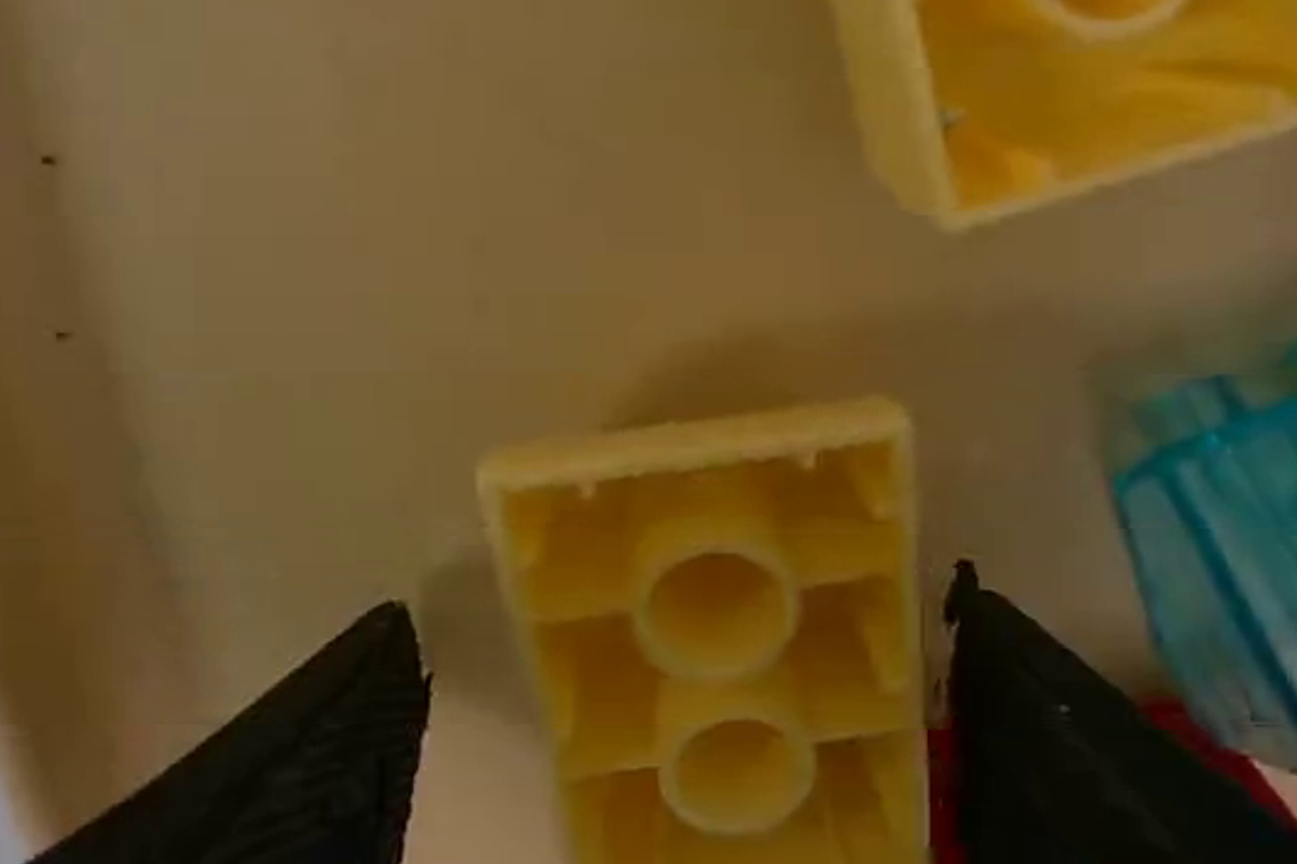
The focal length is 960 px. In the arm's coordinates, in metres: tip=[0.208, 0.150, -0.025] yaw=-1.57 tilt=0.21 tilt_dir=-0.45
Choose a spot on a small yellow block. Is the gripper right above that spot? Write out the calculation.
Small yellow block: pixel (725, 747)
Going straight down, the gripper lands at: (688, 649)
Offset right in the image ≈ 0.001 m
Offset up in the image ≈ 0.001 m
Image right, in the arm's axes = (cos(yaw), sin(yaw)) = (cos(-1.57), sin(-1.57)) = (0.001, -1.000)
Image up, in the arm's axes = (-sin(yaw), cos(yaw)) = (1.000, 0.001)
Move = offset right * image right + offset up * image up = 0.001 * (0.001, -1.000) + 0.001 * (1.000, 0.001) = (0.001, -0.001) m
Goal = tip + move = (0.208, 0.150) + (0.001, -0.001) = (0.209, 0.149) m
Distance to move = sqrt(0.001^2 + (-0.001)^2) = 0.001 m
Lined up (within 0.02 m)? 0.001 < 0.02, so yes
